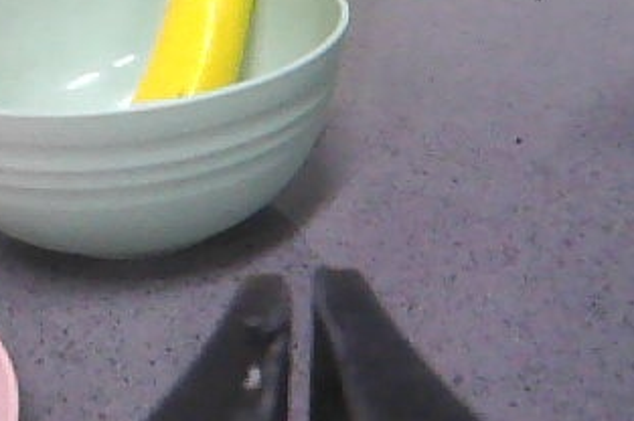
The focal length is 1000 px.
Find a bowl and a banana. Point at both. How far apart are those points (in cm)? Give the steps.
Bowl: at (13, 71), depth ≈ 48.8 cm
Banana: at (197, 55), depth ≈ 45.5 cm
Gap in the image plane ≈ 9.3 cm
Depth gap = 48.8 − 45.5 = 3.3 cm
Total distance = √(gap in the image plane² + depth gap²) = √(9.3² + 3.3²) = 9.9 cm
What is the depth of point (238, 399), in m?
0.08
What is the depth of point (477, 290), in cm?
40.5
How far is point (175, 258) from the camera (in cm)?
42.7
